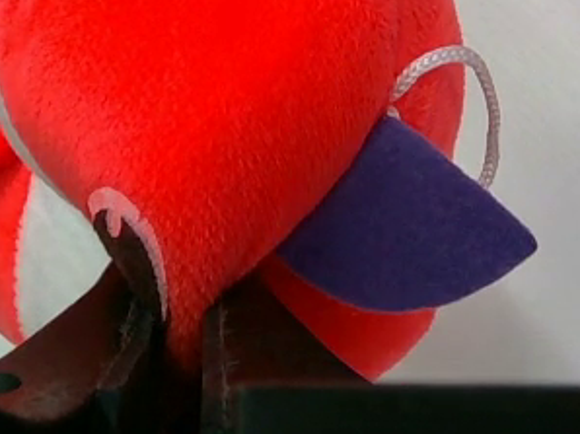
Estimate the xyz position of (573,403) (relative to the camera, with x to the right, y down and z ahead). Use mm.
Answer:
(12, 8, 35)

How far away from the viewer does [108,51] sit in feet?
0.360

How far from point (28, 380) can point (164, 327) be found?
0.085 feet

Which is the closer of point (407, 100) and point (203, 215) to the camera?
point (203, 215)

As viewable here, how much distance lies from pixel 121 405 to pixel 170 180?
42mm

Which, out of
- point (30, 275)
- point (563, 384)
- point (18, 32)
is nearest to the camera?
point (18, 32)

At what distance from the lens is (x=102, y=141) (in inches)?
4.15

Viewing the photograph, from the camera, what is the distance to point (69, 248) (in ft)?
0.519

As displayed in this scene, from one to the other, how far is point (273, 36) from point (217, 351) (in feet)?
0.156

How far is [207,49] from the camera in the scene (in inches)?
4.27

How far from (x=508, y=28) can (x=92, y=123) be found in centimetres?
26.6

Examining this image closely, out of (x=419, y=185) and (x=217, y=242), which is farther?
(x=419, y=185)

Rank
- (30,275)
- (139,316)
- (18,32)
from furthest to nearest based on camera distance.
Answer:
1. (30,275)
2. (18,32)
3. (139,316)

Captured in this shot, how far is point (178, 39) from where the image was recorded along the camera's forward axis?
10.9cm

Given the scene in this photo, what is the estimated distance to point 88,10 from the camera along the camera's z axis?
4.45 inches

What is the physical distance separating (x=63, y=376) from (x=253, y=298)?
32 millimetres

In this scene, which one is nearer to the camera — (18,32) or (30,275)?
(18,32)

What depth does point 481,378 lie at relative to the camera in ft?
0.996

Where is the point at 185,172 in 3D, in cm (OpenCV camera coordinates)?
(-1.4, -0.6, 10.2)

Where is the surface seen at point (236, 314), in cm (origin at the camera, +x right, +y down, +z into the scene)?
(-0.7, 1.2, 9.7)

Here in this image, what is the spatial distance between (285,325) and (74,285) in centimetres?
7.7

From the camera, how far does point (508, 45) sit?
33.2cm

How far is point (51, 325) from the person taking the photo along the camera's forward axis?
9.2cm
